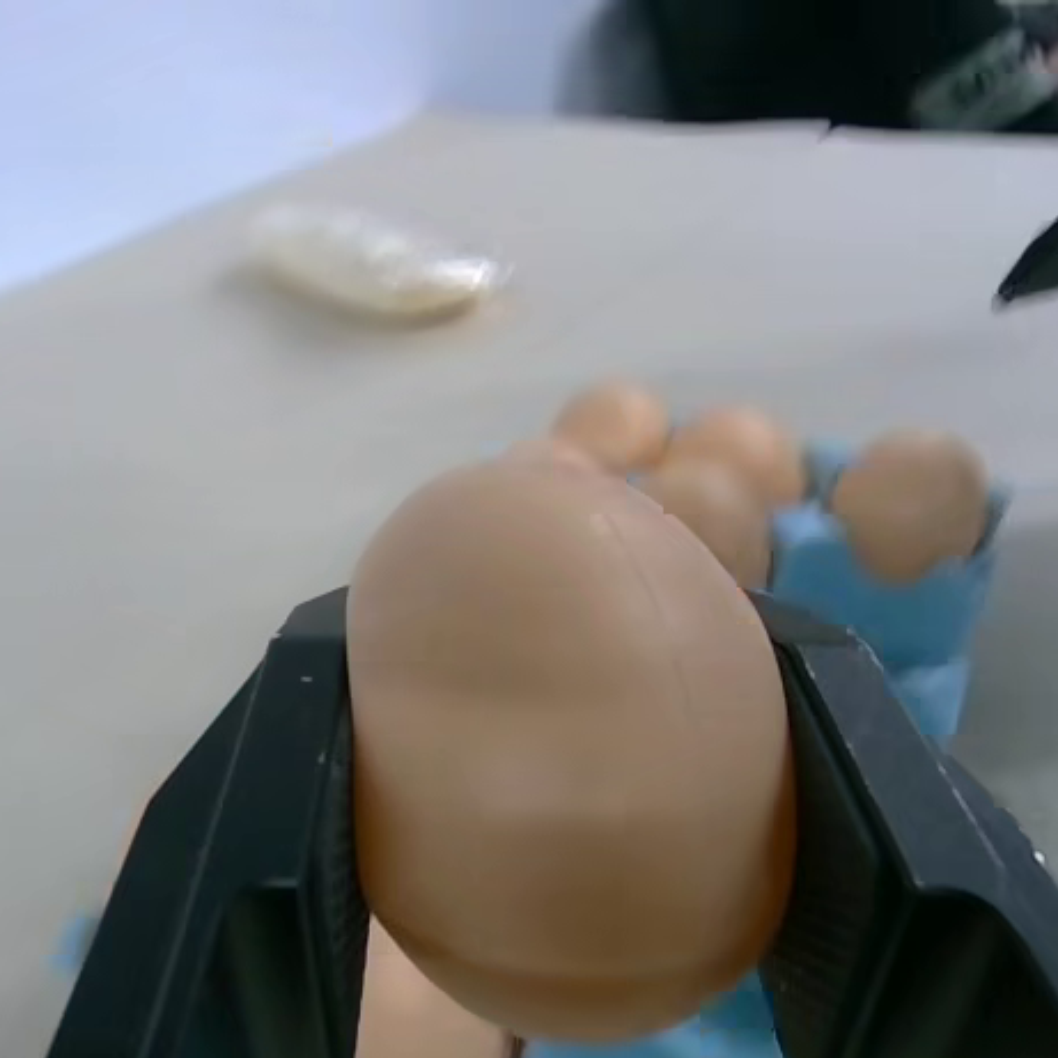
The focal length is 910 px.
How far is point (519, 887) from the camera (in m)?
0.065
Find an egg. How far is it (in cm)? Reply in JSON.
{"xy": [574, 797], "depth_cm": 6.5}
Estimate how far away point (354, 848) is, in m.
0.072
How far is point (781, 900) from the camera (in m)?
0.070
